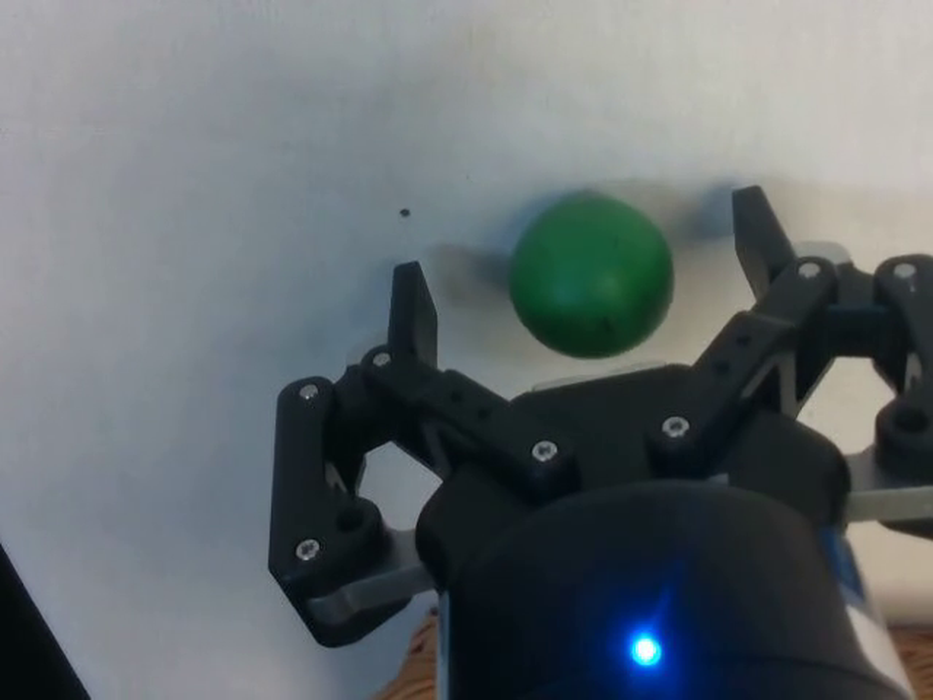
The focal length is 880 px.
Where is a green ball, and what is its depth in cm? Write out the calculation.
Location: (591, 276)
Edges: (535, 335), (649, 220)
Size in pixels = √((649 − 535)² + (335 − 220)²) = 162 px
True size ≈ 4.1 cm
Distance from the camera = focal length × true size ÷ size in pixels = 880 × 4.1 ÷ 162 = 22.3 cm
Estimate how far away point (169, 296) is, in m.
0.275
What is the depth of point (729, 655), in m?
0.099
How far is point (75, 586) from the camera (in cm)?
37.7
